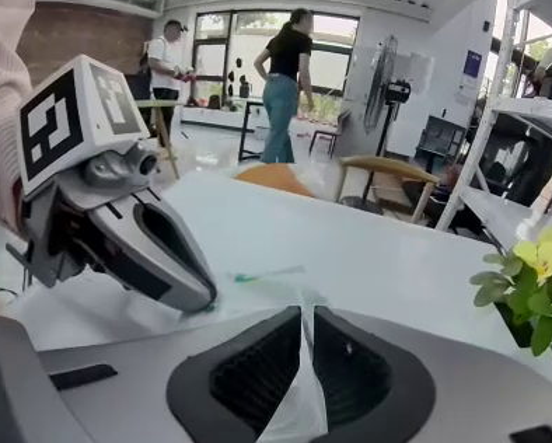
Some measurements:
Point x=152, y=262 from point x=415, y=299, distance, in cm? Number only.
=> 27.0
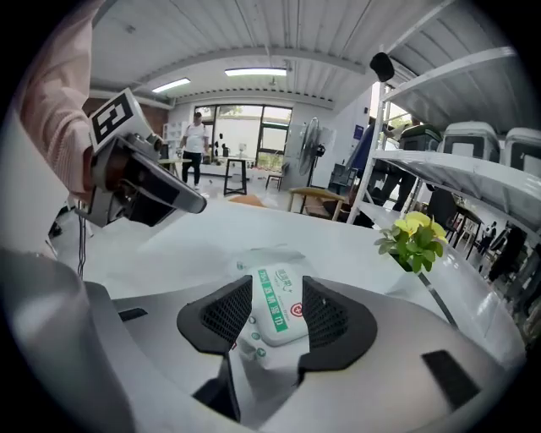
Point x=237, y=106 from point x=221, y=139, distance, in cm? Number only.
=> 121.0
